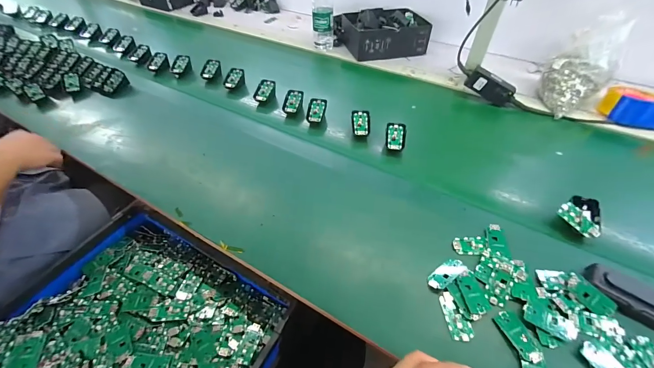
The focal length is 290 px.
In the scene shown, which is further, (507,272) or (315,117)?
(315,117)

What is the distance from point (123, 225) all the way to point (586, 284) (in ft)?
2.771

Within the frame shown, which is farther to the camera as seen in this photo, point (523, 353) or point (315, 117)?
point (315, 117)

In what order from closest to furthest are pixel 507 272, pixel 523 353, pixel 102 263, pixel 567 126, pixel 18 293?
pixel 523 353
pixel 507 272
pixel 18 293
pixel 102 263
pixel 567 126

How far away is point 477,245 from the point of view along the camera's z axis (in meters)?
0.481

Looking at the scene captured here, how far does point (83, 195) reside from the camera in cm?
63.6

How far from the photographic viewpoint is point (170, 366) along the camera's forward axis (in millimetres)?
463

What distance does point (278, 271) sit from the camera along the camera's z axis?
0.467 m

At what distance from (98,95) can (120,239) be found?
46.9 cm

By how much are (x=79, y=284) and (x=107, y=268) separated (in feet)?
0.155

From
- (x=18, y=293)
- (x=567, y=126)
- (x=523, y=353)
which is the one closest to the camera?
(x=523, y=353)

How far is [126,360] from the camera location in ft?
1.504

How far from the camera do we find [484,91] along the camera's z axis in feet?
2.462

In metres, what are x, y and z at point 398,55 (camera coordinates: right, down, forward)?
(0.228, -0.408, 0.922)

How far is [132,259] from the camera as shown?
0.583 m

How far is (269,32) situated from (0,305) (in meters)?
1.048

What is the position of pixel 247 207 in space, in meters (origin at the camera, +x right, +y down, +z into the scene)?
(-0.148, 0.044, 0.539)

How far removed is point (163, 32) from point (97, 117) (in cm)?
86.5

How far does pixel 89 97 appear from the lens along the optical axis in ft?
2.664

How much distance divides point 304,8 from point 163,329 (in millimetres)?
1253

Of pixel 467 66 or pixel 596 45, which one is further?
pixel 467 66

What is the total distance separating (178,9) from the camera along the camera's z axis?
1264 millimetres

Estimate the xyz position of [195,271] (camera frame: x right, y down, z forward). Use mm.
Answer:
(-254, 169, 559)
